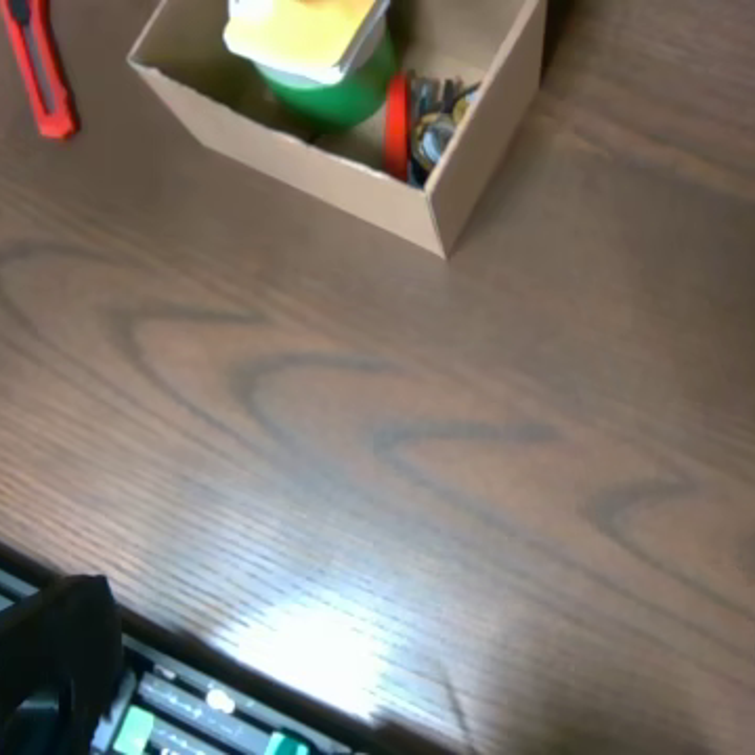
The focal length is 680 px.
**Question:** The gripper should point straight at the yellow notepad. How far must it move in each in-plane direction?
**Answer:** 0.076 m to the left / 0.086 m up.

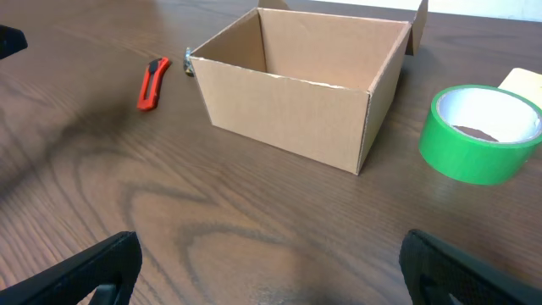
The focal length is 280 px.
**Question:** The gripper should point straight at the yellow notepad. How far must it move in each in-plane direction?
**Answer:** 0.295 m to the right / 0.011 m up.

